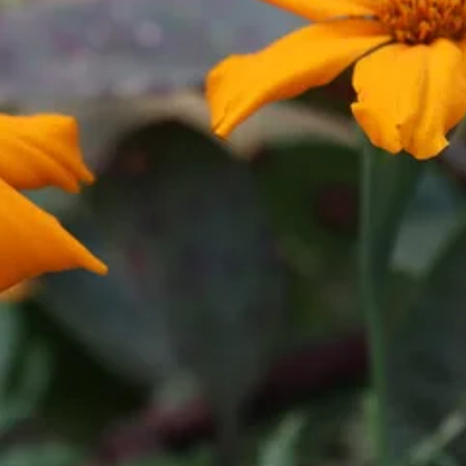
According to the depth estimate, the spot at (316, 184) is 22.2 centimeters from the camera.
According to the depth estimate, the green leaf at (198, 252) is 20.4 centimeters from the camera.
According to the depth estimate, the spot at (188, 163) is 20.4 centimeters from the camera.
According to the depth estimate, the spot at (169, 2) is 20.9 centimeters from the camera.
